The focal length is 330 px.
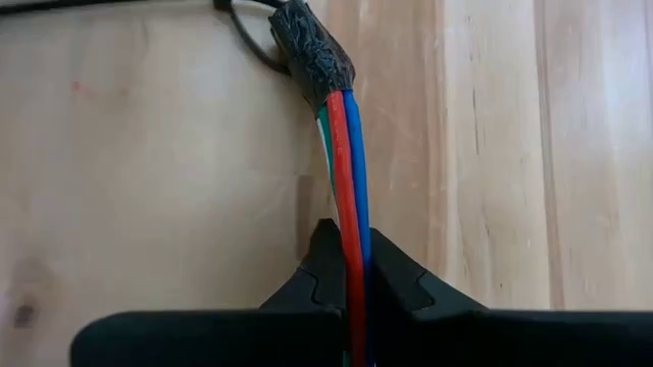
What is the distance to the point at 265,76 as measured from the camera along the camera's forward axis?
11.1 centimetres

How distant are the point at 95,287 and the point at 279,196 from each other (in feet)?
0.18

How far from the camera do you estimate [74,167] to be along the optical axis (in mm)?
90

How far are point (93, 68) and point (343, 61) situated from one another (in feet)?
0.24

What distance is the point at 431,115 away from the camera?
0.13 metres

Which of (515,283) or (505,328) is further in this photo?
(515,283)

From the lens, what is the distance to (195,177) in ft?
0.32

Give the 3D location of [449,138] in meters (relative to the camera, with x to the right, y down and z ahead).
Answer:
(0.046, -0.019, 0.127)

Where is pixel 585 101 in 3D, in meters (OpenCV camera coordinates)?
(0.119, -0.040, 0.152)

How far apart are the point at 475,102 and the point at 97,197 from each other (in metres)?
0.14

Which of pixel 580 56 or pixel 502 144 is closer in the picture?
pixel 502 144

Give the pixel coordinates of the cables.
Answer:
(346, 153)

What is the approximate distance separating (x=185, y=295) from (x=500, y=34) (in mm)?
160

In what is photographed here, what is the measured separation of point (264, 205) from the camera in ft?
0.34

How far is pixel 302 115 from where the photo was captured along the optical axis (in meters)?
0.11

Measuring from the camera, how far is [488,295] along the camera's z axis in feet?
0.40

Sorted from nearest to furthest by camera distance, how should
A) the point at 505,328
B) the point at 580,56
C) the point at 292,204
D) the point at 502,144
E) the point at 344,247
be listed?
the point at 505,328 → the point at 344,247 → the point at 292,204 → the point at 502,144 → the point at 580,56

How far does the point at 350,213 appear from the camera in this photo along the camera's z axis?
84 mm
